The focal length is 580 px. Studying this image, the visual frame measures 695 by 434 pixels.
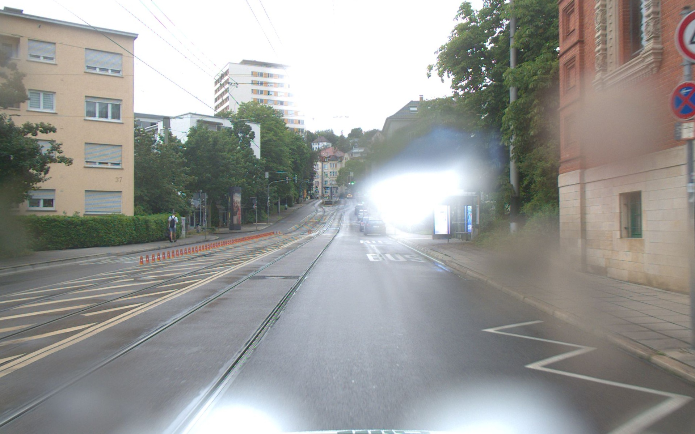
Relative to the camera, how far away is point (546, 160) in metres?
21.9

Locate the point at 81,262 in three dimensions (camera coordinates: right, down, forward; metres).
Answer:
(-10.74, 1.84, 23.12)

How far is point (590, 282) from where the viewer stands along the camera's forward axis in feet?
43.0

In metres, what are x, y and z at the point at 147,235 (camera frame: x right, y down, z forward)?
(-12.69, 1.30, 35.97)

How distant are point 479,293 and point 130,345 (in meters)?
7.44

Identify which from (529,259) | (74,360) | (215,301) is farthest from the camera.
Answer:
(529,259)

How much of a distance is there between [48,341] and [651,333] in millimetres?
7671

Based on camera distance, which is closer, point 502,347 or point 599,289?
point 502,347

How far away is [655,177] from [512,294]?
145 inches

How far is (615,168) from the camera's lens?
13654 millimetres

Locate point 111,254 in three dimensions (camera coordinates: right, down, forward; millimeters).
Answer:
(-10981, 1754, 26564)

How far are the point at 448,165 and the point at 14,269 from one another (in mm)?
19524

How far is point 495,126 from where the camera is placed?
27839mm

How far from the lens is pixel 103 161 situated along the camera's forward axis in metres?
36.1

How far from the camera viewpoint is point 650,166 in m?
12.0

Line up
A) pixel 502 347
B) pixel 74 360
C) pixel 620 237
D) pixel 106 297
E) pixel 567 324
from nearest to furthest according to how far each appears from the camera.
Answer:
pixel 74 360 < pixel 502 347 < pixel 567 324 < pixel 106 297 < pixel 620 237

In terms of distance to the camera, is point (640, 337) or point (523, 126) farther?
point (523, 126)

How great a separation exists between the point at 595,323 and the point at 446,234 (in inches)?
1093

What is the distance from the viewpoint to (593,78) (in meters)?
15.0

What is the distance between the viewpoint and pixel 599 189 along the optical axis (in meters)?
14.6

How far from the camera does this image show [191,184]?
191 ft

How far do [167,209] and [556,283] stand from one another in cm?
3828

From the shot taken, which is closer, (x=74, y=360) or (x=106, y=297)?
(x=74, y=360)
